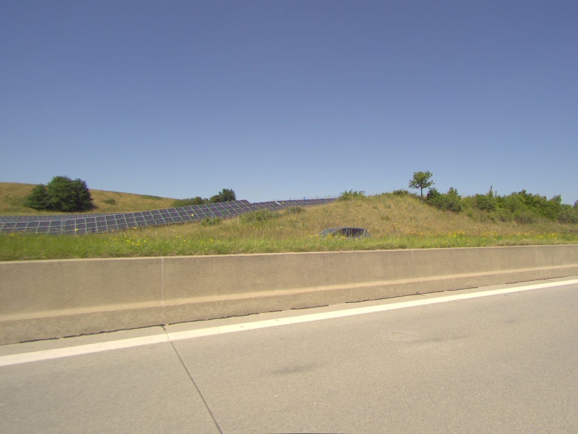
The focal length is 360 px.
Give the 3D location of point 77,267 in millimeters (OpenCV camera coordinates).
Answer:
(-2742, 627, 4782)

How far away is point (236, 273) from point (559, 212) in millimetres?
77748

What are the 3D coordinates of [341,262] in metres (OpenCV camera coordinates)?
(1.01, 0.84, 6.77)

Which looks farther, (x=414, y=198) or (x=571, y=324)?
(x=414, y=198)

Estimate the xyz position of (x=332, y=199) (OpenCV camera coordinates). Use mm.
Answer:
(6235, -2443, 50705)

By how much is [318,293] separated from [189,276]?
226cm

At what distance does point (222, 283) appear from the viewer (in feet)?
18.5

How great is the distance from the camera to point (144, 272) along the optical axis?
17.0 feet

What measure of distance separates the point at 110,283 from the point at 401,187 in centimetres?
5601

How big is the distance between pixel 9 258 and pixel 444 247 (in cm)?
793

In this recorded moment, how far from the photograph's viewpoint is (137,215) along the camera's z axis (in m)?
46.6

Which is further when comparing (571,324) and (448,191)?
(448,191)

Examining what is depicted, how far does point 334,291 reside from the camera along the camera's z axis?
6.49m

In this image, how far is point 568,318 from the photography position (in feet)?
17.6

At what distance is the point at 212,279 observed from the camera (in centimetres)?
557

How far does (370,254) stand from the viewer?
707cm

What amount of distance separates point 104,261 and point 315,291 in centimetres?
332

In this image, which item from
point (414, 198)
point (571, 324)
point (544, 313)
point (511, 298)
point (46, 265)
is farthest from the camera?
point (414, 198)

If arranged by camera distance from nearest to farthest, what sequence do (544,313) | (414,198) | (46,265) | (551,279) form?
(46,265), (544,313), (551,279), (414,198)

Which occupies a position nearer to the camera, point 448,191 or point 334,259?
point 334,259

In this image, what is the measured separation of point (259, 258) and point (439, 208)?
176 ft

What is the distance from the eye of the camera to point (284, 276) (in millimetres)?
6133

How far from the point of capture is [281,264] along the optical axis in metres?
6.09
